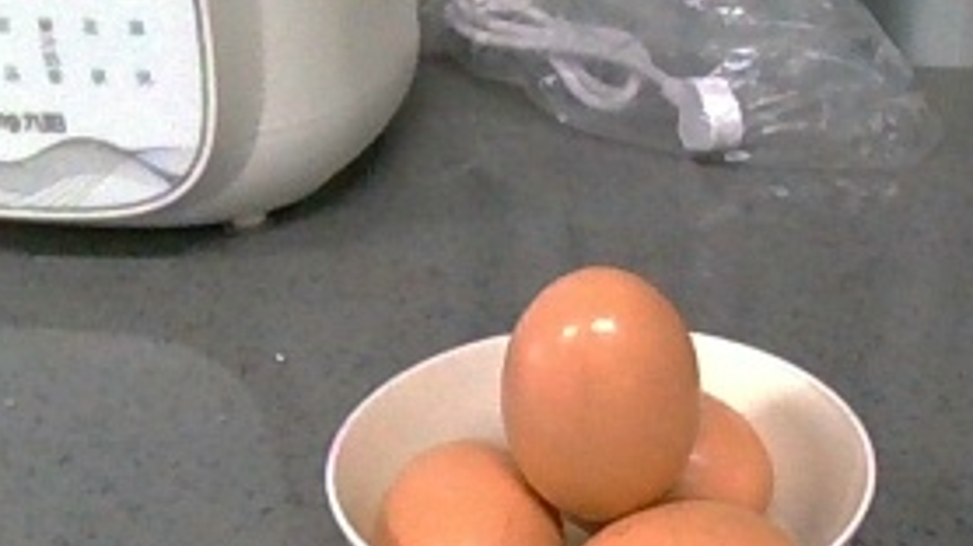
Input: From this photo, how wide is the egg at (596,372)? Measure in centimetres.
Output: around 4.1 cm
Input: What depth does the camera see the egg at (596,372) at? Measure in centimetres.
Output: around 28.6 cm
